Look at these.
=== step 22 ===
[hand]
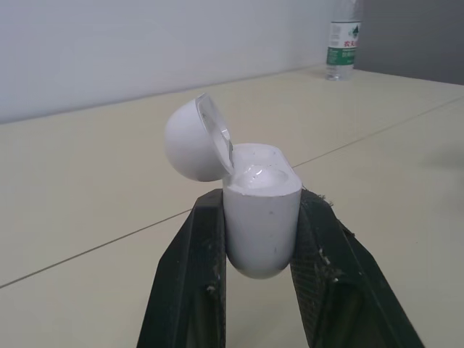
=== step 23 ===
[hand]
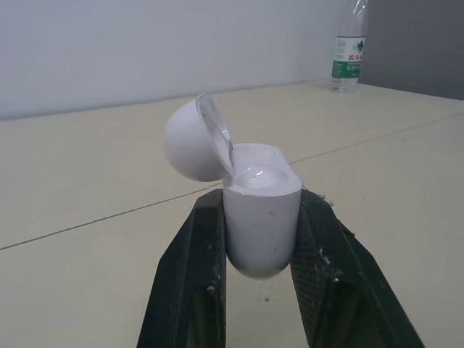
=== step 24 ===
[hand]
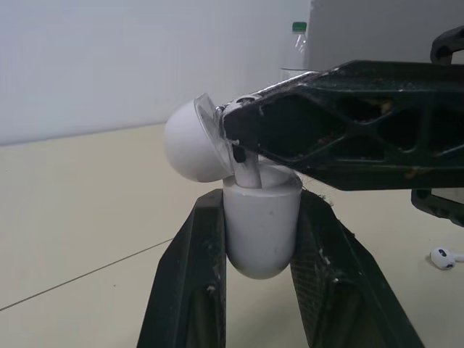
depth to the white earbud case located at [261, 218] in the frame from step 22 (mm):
70
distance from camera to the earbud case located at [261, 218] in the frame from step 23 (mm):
70
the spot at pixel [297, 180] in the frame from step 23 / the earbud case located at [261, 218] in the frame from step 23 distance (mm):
15
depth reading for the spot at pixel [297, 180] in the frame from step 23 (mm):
76
